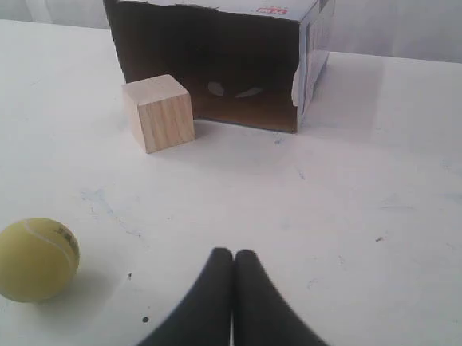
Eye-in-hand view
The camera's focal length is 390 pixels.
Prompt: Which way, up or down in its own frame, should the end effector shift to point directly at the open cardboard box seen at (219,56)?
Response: Shift up.

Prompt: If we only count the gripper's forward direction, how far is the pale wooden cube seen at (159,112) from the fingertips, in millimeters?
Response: Still 320 mm.

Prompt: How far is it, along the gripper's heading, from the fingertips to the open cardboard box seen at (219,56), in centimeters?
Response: It's 36 cm.

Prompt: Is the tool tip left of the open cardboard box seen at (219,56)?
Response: No.

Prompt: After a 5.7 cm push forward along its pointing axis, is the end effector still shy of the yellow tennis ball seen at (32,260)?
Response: Yes.

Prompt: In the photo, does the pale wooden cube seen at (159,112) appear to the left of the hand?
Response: Yes.

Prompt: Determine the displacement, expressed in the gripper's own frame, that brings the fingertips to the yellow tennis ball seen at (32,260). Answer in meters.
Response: It's 0.13 m left, 0.07 m down and 0.12 m forward.

